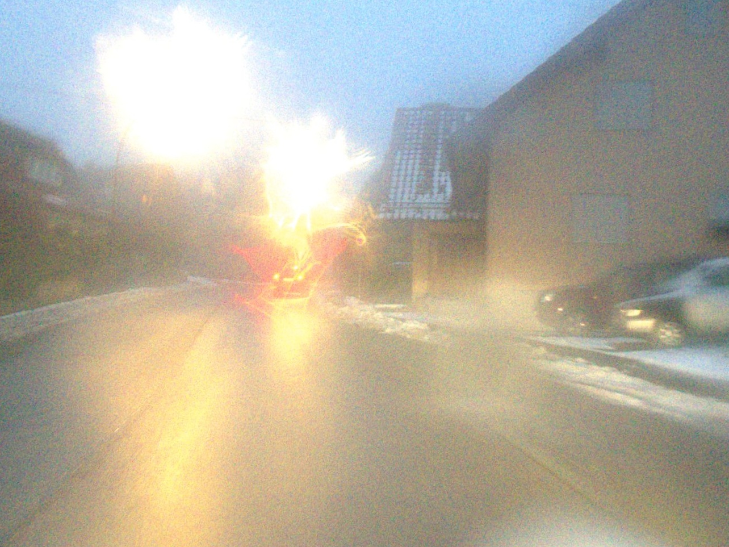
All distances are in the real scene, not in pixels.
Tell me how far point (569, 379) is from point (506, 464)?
634cm

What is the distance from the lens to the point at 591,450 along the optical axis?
8051 millimetres

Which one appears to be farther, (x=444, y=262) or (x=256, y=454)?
(x=444, y=262)

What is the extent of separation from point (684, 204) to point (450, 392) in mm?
13309

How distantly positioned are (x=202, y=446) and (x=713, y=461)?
437 centimetres

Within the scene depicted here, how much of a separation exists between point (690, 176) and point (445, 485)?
17.6 metres

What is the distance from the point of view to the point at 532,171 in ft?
76.5

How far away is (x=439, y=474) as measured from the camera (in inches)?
277

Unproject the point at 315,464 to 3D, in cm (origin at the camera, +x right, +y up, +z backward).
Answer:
(-39, -145, -732)

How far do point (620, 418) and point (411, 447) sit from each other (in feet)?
10.1

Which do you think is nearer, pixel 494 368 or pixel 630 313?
pixel 494 368

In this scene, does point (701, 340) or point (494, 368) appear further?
point (701, 340)

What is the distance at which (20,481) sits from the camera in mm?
6661

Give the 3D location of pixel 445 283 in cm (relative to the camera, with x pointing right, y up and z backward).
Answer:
(284, -33, -3218)

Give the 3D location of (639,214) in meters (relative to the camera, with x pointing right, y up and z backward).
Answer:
(6.82, 1.40, -22.92)

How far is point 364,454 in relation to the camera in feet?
25.6

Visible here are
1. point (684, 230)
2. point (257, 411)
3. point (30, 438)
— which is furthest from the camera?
point (684, 230)

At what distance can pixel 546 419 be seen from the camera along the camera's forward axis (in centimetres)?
965

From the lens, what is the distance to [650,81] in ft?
75.9

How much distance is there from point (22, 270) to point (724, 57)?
1878cm

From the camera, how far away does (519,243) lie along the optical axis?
2326cm

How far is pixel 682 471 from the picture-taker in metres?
7.14

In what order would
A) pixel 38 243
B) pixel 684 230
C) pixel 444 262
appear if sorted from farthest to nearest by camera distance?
pixel 444 262 → pixel 38 243 → pixel 684 230
